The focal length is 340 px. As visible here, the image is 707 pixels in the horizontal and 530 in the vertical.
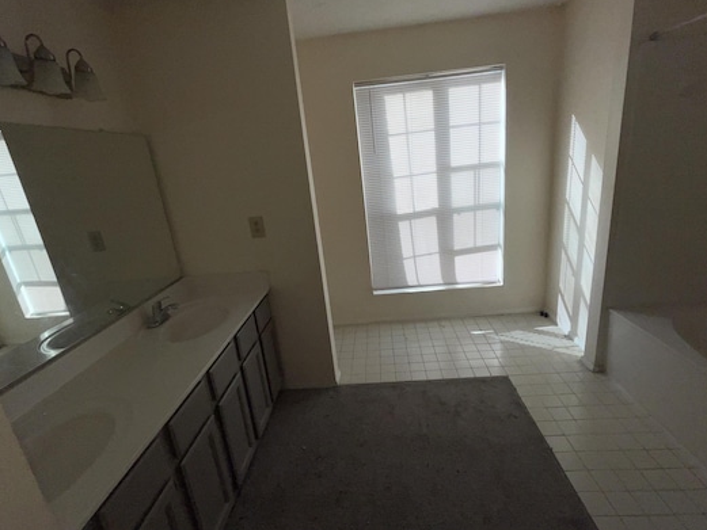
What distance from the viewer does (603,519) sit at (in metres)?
1.44

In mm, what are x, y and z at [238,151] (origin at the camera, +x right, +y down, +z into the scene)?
(-685, -680, 2014)

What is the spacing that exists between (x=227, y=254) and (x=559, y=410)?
7.52 ft

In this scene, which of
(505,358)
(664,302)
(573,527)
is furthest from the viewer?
(505,358)

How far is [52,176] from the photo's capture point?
1.43 metres

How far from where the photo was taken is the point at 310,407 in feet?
7.53

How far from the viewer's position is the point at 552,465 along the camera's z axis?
170cm

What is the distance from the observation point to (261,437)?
204 centimetres

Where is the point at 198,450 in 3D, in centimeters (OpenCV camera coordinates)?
(-62, 74, 136)

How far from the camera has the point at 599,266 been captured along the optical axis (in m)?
2.16

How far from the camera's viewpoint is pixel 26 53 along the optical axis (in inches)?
55.0

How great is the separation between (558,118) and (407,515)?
291 centimetres

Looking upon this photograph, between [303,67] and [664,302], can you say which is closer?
[664,302]

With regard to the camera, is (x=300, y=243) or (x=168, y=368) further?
(x=300, y=243)

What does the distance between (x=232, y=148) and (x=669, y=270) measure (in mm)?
2779

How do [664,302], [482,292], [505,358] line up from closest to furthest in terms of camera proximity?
1. [664,302]
2. [505,358]
3. [482,292]

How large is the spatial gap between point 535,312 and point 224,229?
2841mm

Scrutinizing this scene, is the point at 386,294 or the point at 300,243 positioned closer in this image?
the point at 300,243

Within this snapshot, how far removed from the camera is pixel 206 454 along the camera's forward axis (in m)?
1.43

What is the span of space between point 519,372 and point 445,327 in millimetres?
815

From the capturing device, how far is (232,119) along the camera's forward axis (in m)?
1.96

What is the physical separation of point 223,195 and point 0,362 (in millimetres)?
1261

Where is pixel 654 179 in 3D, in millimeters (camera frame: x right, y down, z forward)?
(1749, -497, 1928)
